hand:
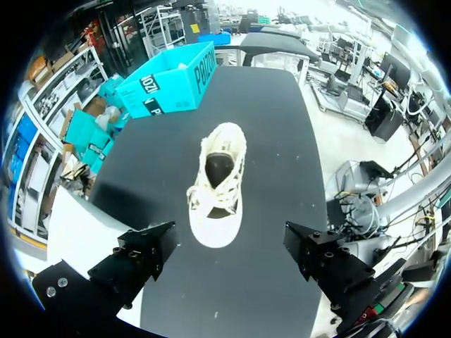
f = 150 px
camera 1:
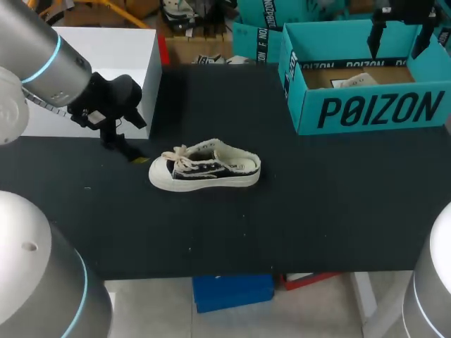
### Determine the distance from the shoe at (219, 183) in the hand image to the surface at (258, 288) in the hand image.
The distance is about 21.2 cm.

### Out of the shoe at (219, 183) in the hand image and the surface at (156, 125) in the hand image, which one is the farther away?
I think the surface at (156, 125) in the hand image.

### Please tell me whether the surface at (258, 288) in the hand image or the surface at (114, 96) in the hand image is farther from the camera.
That's the surface at (114, 96) in the hand image.

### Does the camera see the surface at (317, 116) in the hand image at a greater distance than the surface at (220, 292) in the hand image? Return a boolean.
True

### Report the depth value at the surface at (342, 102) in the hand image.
Roughly 133.8 cm.

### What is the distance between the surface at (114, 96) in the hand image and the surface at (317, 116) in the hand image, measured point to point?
Looks like 257.2 cm.

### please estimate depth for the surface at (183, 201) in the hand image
The surface at (183, 201) in the hand image sits about 30.7 cm away.

